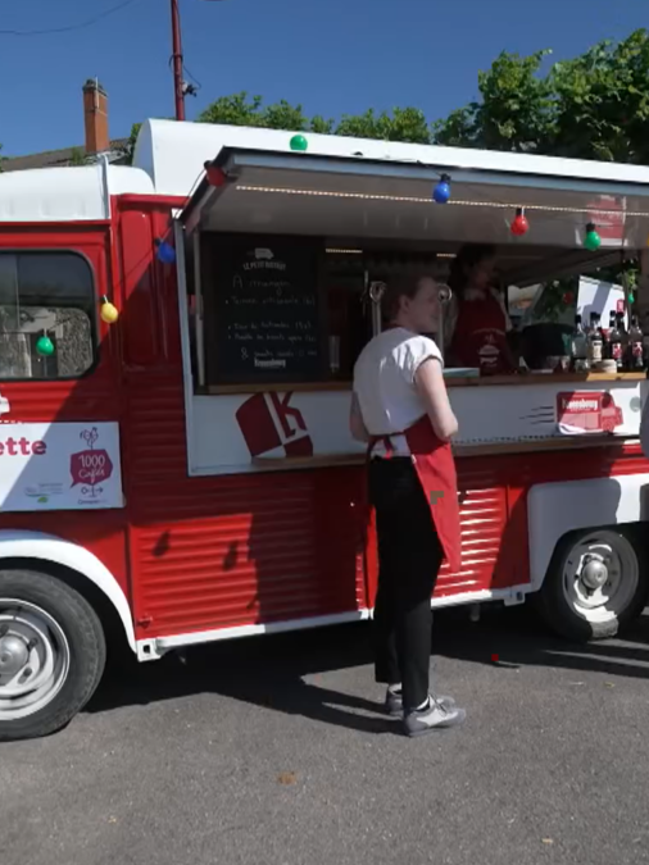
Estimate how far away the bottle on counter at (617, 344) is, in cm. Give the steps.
Edges: (620, 314), (618, 370)
Actual span: about 34.0 cm
Span in the image = sqrt((620 - 618)^2 + (370 - 314)^2) = 56 px
Focal length: about 870 px
Depth = focal length * actual span / span in the image = 870 * 34.0 / 56 = 528.2 cm
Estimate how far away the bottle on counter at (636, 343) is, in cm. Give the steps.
Edges: (635, 315), (637, 371)
Actual span: about 33.9 cm
Span in the image = sqrt((637 - 635)^2 + (371 - 315)^2) = 56 px
Depth = focal length * actual span / span in the image = 870 * 33.9 / 56 = 526.7 cm
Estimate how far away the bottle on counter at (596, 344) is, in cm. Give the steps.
Edges: (593, 311), (597, 370)
Actual span: about 34.6 cm
Span in the image = sqrt((597 - 593)^2 + (370 - 311)^2) = 59 px
Depth = focal length * actual span / span in the image = 870 * 34.6 / 59 = 510.2 cm
